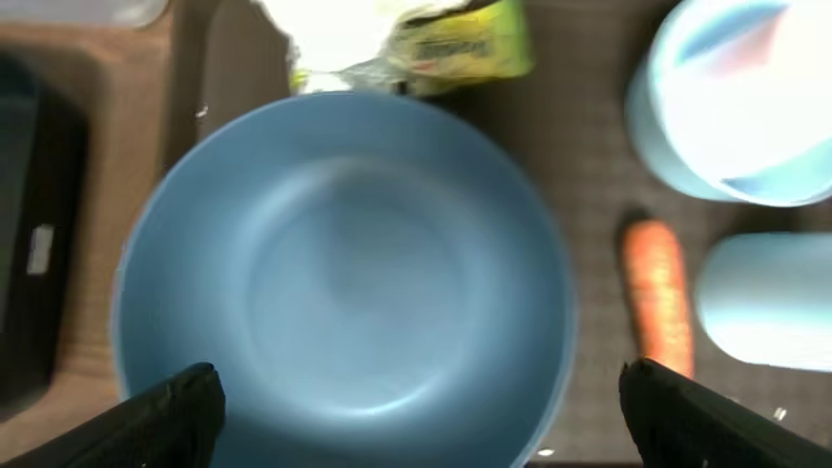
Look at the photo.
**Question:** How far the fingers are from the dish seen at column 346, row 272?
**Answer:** Approximately 143 millimetres

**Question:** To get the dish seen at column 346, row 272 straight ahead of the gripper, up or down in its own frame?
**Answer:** Down

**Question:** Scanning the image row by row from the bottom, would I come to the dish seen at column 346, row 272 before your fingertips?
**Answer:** No

